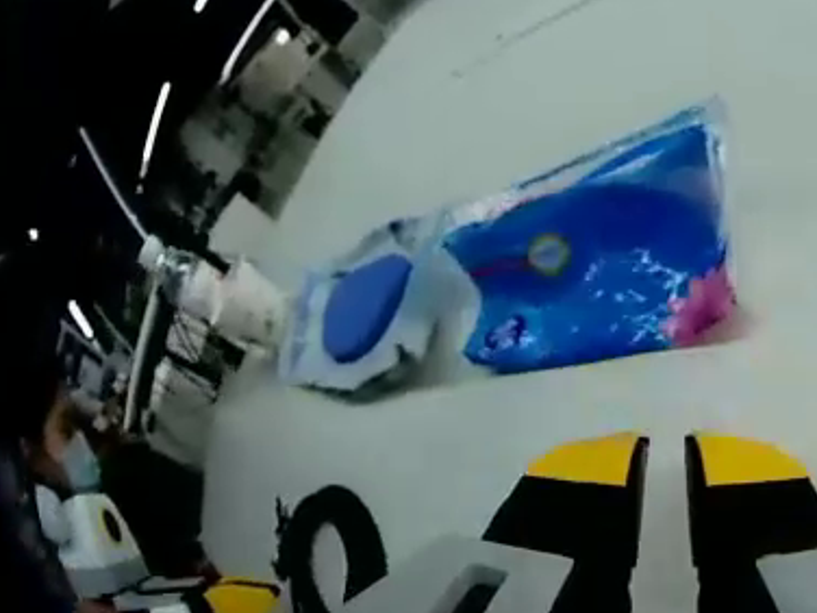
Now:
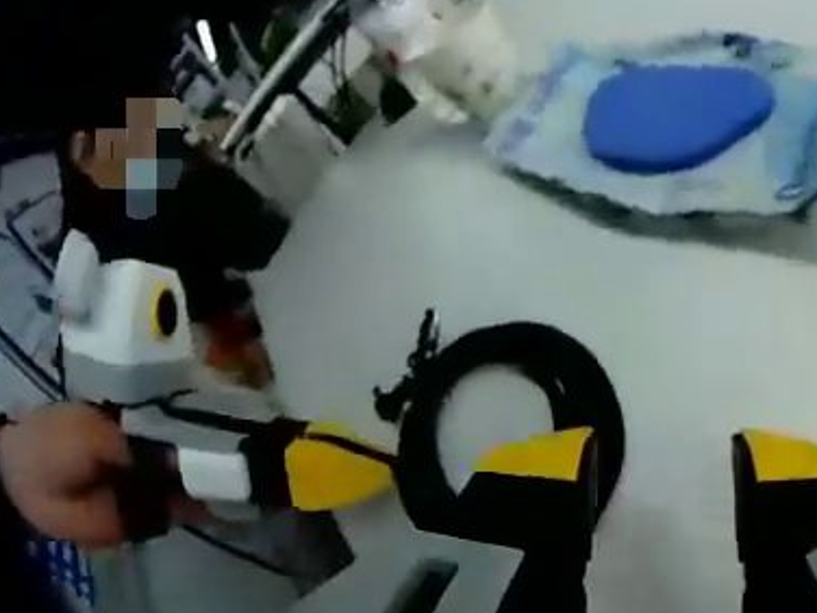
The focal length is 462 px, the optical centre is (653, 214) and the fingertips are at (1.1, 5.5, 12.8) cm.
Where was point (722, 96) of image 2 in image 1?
[380, 282]
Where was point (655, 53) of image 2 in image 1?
[354, 257]
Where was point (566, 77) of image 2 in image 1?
[311, 299]
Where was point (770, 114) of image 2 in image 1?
[406, 284]
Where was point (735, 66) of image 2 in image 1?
[389, 252]
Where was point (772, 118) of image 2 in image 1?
[407, 287]
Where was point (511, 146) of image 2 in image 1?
[294, 365]
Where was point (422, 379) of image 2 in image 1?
[288, 544]
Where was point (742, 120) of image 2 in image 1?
[387, 298]
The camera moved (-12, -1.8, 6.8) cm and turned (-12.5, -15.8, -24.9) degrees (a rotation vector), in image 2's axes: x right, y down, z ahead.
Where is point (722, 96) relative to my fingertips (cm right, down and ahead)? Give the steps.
In image 1: (380, 282)
Lens distortion: too large to triangulate
Depth by eye ≈ 21.4 cm
Right of the camera ≈ 3.3 cm
Down from the camera ≈ -5.6 cm
Offset = (right, down, depth) - fingertips = (3.3, -5.6, 21.4) - (1.1, 5.5, 12.8) = (2.2, -11.1, 8.6) cm
Between the fingers? no
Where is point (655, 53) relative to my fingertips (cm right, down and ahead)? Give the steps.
In image 1: (354, 257)
Lens distortion: too large to triangulate
Depth by eye ≈ 26.8 cm
Right of the camera ≈ 0.1 cm
Down from the camera ≈ -9.8 cm
Offset = (right, down, depth) - fingertips = (0.1, -9.8, 26.8) - (1.1, 5.5, 12.8) = (-1.0, -15.3, 14.0) cm
Between the fingers? no
